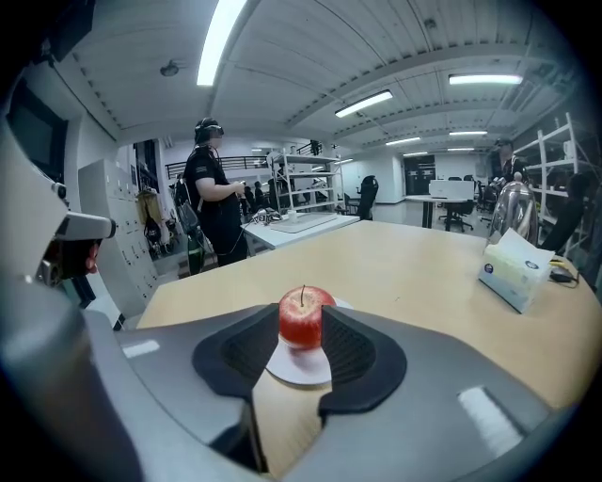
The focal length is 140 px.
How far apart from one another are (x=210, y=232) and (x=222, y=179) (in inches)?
15.73

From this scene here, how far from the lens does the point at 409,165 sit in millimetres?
4309

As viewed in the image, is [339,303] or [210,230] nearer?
[339,303]

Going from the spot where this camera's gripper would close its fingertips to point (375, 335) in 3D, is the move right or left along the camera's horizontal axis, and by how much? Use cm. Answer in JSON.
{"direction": "right", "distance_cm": 4.1}

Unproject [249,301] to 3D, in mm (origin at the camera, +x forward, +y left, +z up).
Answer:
(273, 110, -138)

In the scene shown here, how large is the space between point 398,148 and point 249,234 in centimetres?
609.7

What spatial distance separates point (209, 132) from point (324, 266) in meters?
1.19

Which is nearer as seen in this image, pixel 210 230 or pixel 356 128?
pixel 210 230

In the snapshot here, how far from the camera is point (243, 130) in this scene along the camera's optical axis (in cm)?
265.7

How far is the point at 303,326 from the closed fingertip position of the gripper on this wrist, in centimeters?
4.3

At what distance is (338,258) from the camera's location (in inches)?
15.77

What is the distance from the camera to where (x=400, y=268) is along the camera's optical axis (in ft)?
0.97

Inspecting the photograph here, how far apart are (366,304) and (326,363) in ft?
0.41

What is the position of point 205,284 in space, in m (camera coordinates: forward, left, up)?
(0.350, 0.276, -0.140)

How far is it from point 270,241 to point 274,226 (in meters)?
0.23

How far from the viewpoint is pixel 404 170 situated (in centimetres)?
450.8

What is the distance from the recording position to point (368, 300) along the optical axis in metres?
0.23

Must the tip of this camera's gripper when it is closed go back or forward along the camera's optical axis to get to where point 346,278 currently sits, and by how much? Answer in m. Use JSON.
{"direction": "forward", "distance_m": 0.199}

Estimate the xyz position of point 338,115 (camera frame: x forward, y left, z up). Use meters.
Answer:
(2.292, -0.719, 2.407)

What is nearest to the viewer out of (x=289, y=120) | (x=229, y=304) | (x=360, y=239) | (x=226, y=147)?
(x=229, y=304)

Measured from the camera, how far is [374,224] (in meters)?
0.68

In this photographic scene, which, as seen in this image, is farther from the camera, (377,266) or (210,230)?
(210,230)

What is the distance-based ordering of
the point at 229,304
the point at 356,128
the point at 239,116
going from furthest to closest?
the point at 356,128
the point at 239,116
the point at 229,304

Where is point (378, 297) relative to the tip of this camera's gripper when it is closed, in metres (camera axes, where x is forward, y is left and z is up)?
(0.124, -0.147, -0.059)

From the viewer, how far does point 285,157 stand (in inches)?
106.46

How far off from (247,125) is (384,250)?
12.135ft

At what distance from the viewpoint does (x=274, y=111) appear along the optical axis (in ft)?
8.07
